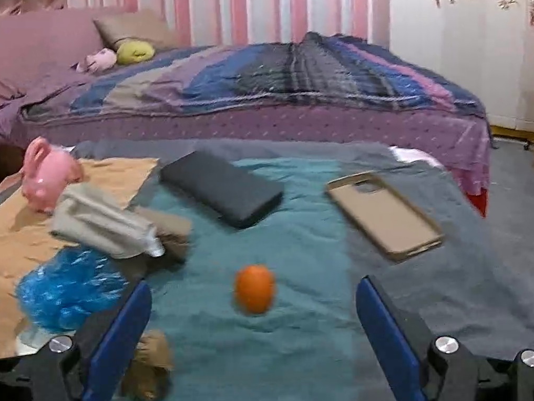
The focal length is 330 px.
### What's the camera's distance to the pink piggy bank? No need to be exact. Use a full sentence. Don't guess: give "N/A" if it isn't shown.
The picture puts the pink piggy bank at a depth of 0.34 metres.

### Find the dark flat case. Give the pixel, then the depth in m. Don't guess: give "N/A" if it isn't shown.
222,188, 0.37 metres

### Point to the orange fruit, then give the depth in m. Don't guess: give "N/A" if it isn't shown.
255,289, 0.23 metres

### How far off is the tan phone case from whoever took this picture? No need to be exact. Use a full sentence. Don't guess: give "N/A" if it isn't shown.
The z-distance from the camera to the tan phone case is 0.32 metres.

